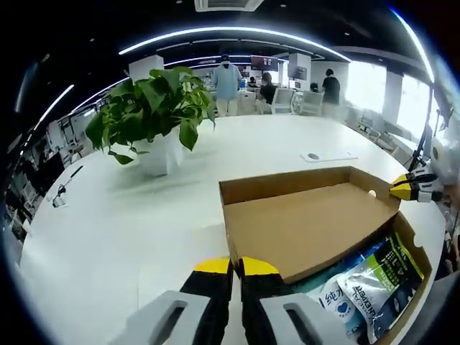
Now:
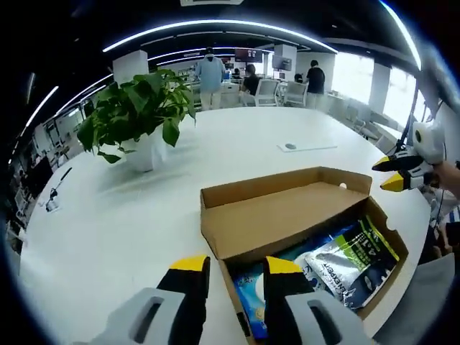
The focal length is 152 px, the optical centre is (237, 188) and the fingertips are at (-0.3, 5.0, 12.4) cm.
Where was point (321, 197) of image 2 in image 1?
[351, 203]
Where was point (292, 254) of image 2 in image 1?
[324, 276]
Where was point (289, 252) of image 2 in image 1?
[320, 274]
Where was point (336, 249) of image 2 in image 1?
[367, 270]
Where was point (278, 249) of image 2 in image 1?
[311, 272]
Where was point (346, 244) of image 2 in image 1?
[377, 264]
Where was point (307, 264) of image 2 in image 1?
[338, 287]
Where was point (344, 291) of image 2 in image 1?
[374, 315]
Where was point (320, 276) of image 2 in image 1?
[351, 300]
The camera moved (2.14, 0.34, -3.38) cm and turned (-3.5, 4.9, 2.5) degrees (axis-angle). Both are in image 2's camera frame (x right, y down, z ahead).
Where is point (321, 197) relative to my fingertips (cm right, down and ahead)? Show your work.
In image 1: (351, 203)
Lens distortion: too large to triangulate
Depth by eye: about 25.5 cm
Right of the camera: about 16.0 cm
Down from the camera: about 1.7 cm
Offset = (right, down, depth) - fingertips = (16.0, 1.7, 25.5) - (-0.3, 5.0, 12.4) = (16.3, -3.3, 13.1) cm
If I closed now, would that point be between the fingertips? no
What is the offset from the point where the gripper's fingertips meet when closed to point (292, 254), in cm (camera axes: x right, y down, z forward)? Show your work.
In image 1: (324, 276)
Lens distortion: too large to triangulate
Depth by eye: about 19.7 cm
Right of the camera: about 8.2 cm
Down from the camera: about 9.8 cm
Offset = (right, down, depth) - fingertips = (8.2, 9.8, 19.7) - (-0.3, 5.0, 12.4) = (8.5, 4.8, 7.3) cm
If I closed now, would that point be between the fingertips? no
